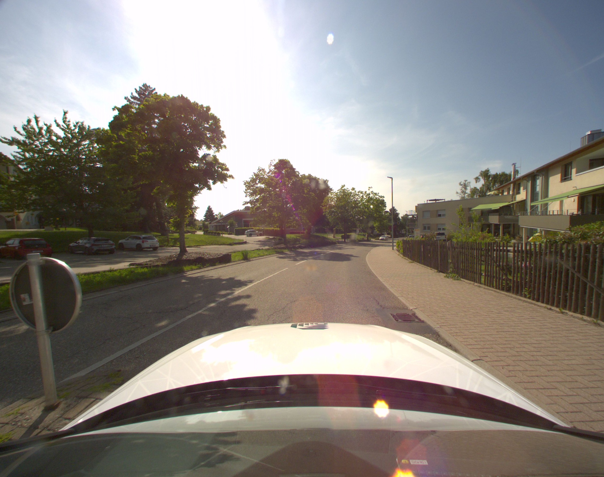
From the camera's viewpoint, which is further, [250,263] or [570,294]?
[250,263]

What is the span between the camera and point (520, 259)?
5084 millimetres

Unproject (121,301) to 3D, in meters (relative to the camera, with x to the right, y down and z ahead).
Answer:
(-4.67, 1.60, 5.71)

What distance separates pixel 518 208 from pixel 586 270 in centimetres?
4115

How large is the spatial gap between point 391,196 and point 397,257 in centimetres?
938

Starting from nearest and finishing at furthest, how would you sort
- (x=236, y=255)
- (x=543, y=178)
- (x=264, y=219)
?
(x=236, y=255) < (x=543, y=178) < (x=264, y=219)

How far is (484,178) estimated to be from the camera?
186 ft

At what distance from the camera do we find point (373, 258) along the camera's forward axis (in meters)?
15.8

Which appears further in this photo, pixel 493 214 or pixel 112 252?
pixel 493 214

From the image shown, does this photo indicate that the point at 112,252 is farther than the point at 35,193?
No

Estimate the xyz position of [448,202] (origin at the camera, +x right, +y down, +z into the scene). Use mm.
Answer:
(28951, -6947, 45960)

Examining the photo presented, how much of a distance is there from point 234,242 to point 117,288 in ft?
89.1

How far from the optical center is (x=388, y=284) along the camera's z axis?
7.24m

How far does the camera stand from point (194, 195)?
539 inches

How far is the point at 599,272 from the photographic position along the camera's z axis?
3.94 meters

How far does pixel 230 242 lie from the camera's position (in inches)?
1296

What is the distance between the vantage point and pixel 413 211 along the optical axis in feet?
184

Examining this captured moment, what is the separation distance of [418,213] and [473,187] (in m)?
19.7

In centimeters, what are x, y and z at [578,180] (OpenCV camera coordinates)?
(2283, -469, 1892)

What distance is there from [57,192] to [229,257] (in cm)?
2036

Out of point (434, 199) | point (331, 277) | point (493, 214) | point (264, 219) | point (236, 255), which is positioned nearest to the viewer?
point (331, 277)

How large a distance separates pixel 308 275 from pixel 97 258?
17824mm

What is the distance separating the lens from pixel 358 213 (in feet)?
144
